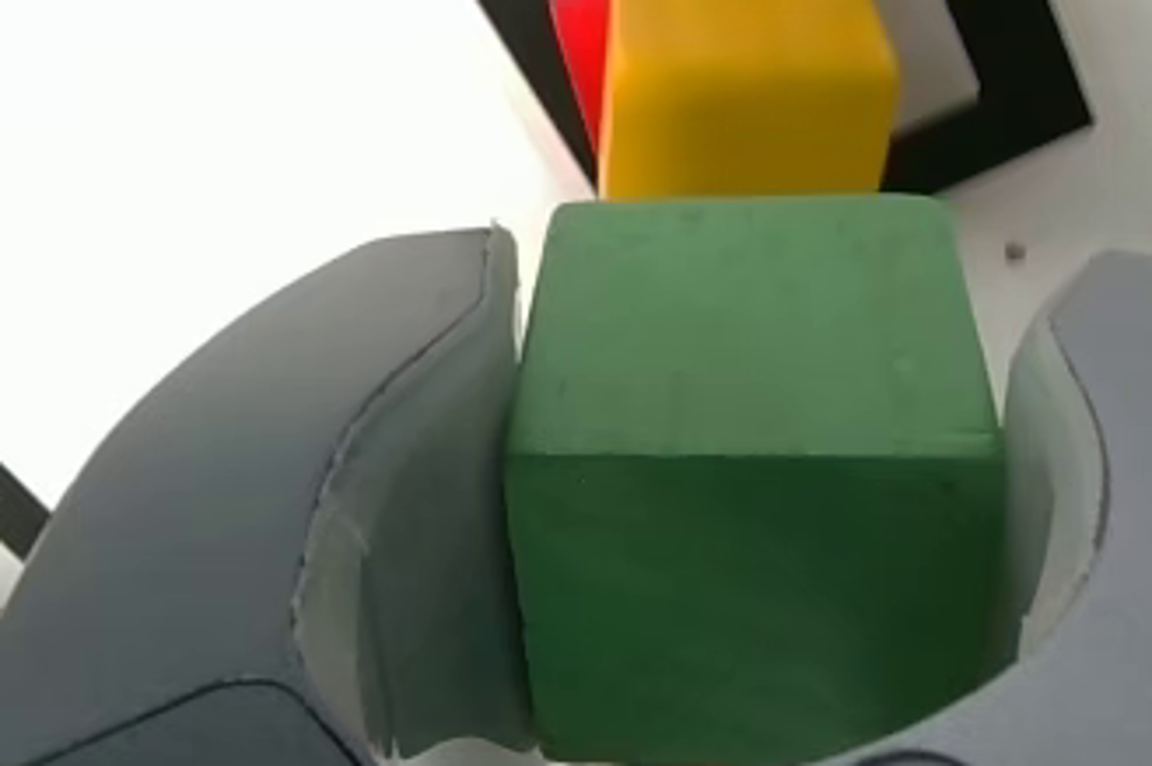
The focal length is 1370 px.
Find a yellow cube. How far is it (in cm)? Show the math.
Position in the image: (751, 71)
Edge pixels: (607, 76), (898, 76)
Size in the image = 898 - 607 = 291 px
Actual size: about 4.0 cm
Distance from the camera = focal length * actual size / size in the image = 1370 * 4.0 / 291 = 18.8 cm
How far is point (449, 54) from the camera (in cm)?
27.6
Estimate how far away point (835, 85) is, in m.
0.19
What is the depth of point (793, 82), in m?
0.19
